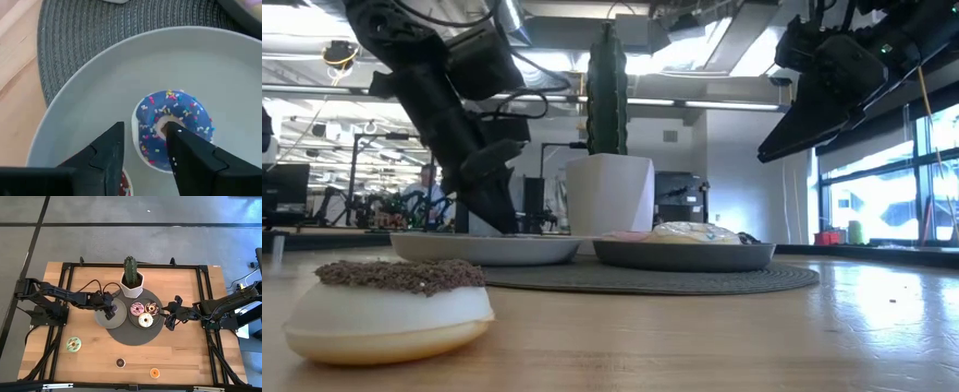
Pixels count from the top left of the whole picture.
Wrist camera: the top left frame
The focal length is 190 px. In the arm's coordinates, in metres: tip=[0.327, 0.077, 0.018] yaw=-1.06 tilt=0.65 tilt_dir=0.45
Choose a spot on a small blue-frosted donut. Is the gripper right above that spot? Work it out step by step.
Small blue-frosted donut: pixel (151, 114)
Spot straight below the gripper: (140, 131)
Gap right in the image: about 0.006 m
Gap up in the image: about 0.008 m
Image right, in the arm's axes = (cos(yaw), sin(yaw)) = (cos(-1.06), sin(-1.06)) = (0.489, -0.872)
Image up, in the arm's axes = (-sin(yaw), cos(yaw)) = (0.872, 0.489)
Move = gap right * image right + gap up * image up = 0.006 * (0.489, -0.872) + 0.008 * (0.872, 0.489) = (0.010, -0.001) m
Goal = tip + move = (0.327, 0.077) + (0.010, -0.001) = (0.337, 0.076) m
Length of the move = sqrt(0.010^2 + (-0.001)^2) = 0.010 m
Lined up (within 0.02 m)? 0.010 < 0.02, so yes
